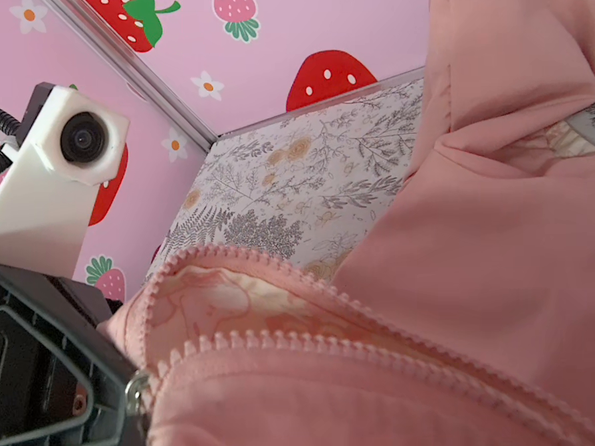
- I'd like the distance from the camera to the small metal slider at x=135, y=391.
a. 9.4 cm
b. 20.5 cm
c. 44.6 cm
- a
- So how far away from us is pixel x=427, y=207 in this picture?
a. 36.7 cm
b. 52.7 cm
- a
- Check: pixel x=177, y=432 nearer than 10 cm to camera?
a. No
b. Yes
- b
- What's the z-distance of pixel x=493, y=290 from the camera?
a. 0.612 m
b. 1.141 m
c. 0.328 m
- c
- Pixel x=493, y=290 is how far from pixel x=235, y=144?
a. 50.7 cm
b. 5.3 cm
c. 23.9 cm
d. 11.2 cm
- a
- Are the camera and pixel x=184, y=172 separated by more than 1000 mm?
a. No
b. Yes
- a
